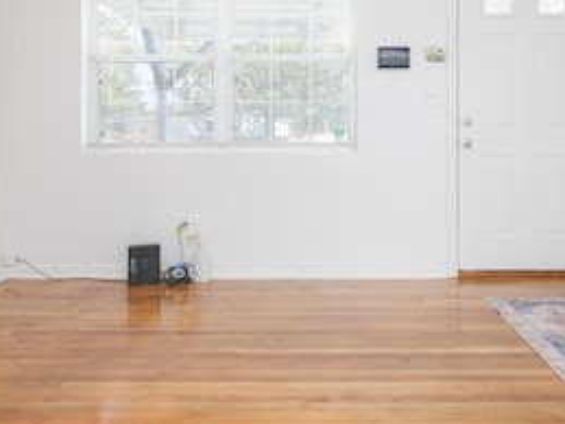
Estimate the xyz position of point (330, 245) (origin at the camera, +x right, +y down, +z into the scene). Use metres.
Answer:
(0.35, 0.21, 4.19)

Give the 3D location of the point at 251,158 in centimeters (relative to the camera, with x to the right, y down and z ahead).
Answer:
(-20, -40, 417)

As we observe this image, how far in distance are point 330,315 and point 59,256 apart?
6.80ft

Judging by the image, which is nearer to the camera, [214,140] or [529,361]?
[529,361]

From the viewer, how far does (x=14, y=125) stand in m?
4.24

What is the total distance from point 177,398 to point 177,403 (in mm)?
40

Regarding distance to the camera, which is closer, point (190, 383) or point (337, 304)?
point (190, 383)

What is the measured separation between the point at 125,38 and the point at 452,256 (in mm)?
2832

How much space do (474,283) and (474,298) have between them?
406 mm

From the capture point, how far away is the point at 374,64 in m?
4.00

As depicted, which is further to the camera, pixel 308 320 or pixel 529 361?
pixel 308 320

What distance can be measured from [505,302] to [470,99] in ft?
4.66

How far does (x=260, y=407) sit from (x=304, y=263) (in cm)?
195

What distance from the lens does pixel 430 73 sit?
4.00 meters

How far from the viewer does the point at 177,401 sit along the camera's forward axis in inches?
94.5

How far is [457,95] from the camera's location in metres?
4.01

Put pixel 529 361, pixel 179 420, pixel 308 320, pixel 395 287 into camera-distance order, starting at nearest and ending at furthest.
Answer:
1. pixel 179 420
2. pixel 529 361
3. pixel 308 320
4. pixel 395 287

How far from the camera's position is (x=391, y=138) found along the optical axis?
13.4ft

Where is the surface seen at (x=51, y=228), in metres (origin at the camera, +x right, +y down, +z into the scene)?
(-1.61, 0.08, 4.31)

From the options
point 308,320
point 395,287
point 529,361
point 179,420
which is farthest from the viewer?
point 395,287

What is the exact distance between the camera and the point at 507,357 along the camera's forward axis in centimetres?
272

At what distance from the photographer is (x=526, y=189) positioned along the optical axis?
4.08 m

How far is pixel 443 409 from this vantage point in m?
2.25
